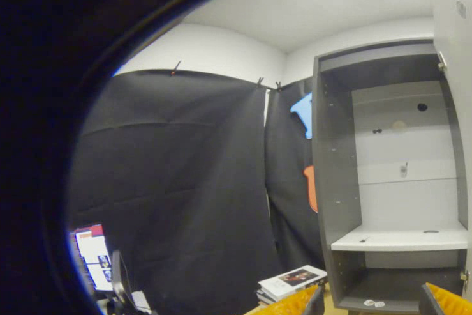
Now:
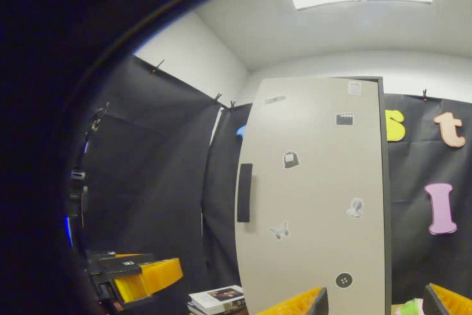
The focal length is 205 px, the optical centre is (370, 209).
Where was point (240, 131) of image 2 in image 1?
[294, 109]
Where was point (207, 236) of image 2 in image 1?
[275, 217]
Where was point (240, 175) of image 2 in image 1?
[304, 151]
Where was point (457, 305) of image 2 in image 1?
on the gripper
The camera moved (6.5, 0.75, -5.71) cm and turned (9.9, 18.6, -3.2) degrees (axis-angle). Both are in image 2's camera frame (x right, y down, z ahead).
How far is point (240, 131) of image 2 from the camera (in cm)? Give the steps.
Same point in image 1: (294, 109)
Lens distortion: too large to triangulate
Estimated depth ≈ 94.2 cm
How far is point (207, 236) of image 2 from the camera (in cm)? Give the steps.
Same point in image 1: (275, 217)
Lens distortion: too large to triangulate
Estimated depth ≈ 86.1 cm
